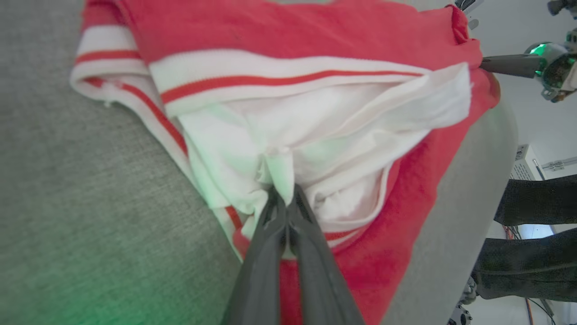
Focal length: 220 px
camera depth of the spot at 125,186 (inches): 3
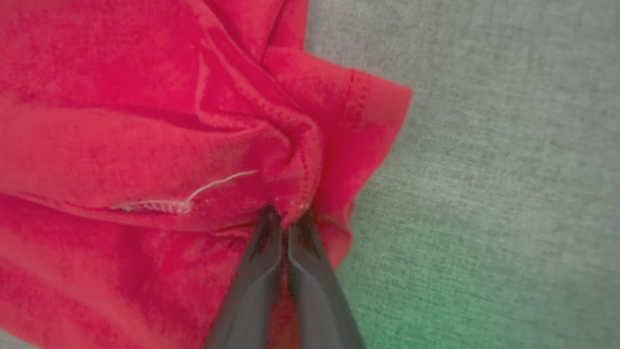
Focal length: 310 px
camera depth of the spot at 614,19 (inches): 4
